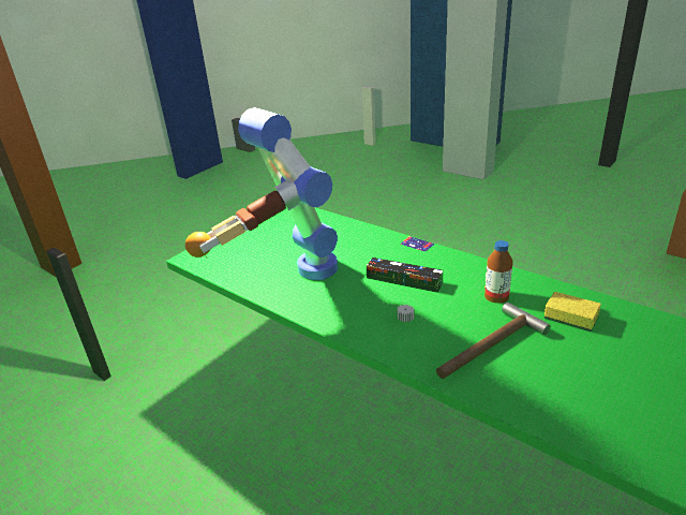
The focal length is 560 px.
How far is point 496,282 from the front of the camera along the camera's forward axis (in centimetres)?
135.2

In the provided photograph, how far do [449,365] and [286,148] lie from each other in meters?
0.591

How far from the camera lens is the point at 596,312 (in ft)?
4.171

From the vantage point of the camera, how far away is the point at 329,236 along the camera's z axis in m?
1.476

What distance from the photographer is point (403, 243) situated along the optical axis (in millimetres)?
1655

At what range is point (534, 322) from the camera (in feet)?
4.186

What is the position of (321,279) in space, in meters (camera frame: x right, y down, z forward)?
(-0.060, 0.059, 1.513)

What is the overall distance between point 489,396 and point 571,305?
33.1 cm

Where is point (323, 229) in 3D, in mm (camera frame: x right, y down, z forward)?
(-52, -74, 1453)

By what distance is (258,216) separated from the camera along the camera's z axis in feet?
4.153

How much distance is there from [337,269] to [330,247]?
0.262 ft

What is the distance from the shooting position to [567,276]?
258.7cm

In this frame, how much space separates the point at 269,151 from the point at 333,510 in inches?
41.73

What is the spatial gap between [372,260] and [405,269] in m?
0.100

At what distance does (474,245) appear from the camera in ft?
9.415

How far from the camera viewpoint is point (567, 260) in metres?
2.700

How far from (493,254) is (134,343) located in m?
1.650

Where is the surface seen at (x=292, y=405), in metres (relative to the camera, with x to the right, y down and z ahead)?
(-0.184, 0.531, 1.998)
